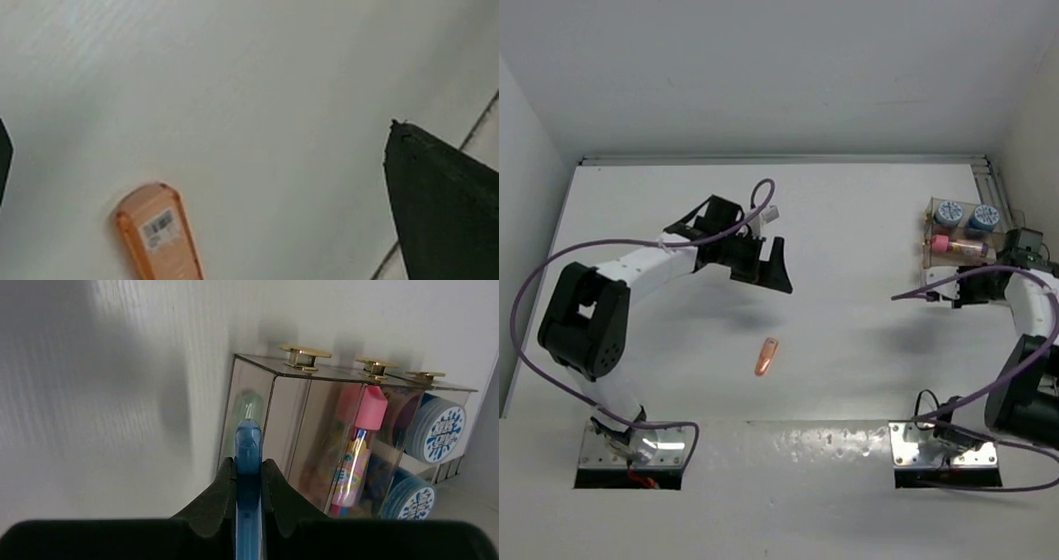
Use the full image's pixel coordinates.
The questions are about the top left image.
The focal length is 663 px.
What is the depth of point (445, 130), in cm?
39.4
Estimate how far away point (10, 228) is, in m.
0.236
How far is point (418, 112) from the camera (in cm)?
37.3
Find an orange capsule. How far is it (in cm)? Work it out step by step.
Pixel: (164, 267)
Endpoints: (138, 277), (198, 258)
Size in the image = √((198 - 138)² + (277 - 258)²) = 63 px
Actual size ≈ 2.6 cm
Depth = focal length × actual size / size in the image = 663 × 2.6 / 63 = 27.4 cm
